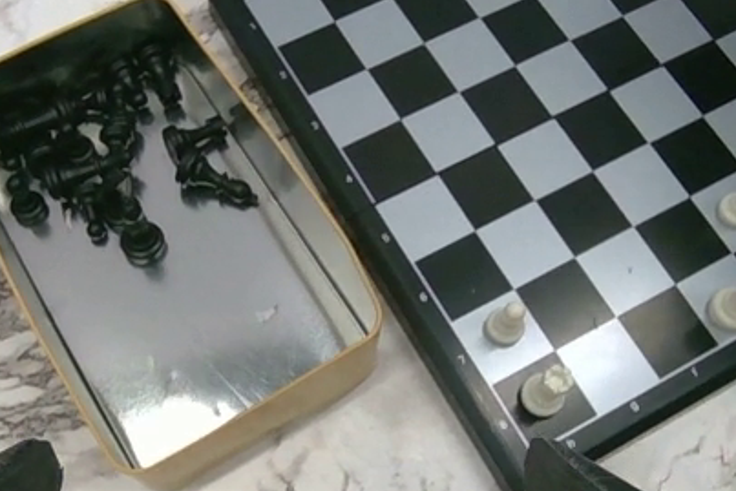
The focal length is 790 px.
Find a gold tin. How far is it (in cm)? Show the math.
Pixel: (203, 345)
Endpoints: (51, 35), (272, 431)
Size in pixels = √((272 - 51)² + (431 - 35)²) = 453 px
True size ≈ 19.8 cm
Distance from the camera = focal length · true size / size in pixels = 790 · 19.8 / 453 = 34.5 cm
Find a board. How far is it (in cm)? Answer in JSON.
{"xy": [543, 72], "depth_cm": 37.3}
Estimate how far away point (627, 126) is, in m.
0.365
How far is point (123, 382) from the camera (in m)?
0.337
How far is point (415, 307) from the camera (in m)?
0.337
